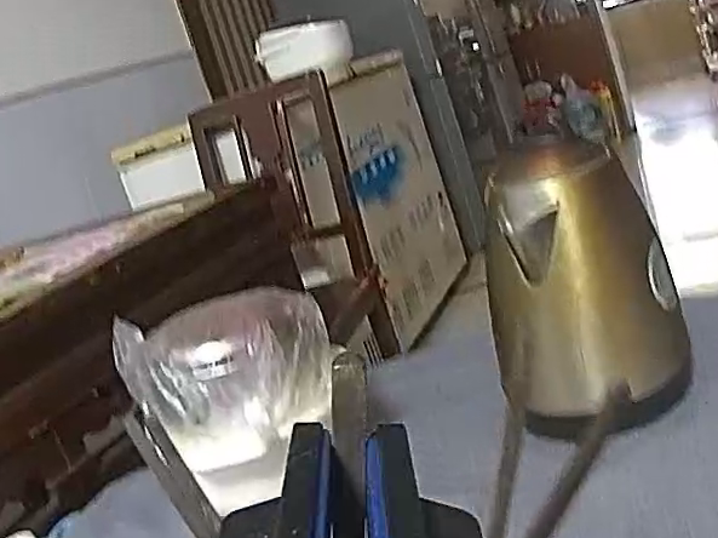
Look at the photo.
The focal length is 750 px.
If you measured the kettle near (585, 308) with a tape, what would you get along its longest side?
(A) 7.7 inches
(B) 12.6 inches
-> A
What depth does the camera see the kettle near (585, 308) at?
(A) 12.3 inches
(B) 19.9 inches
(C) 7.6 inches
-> B
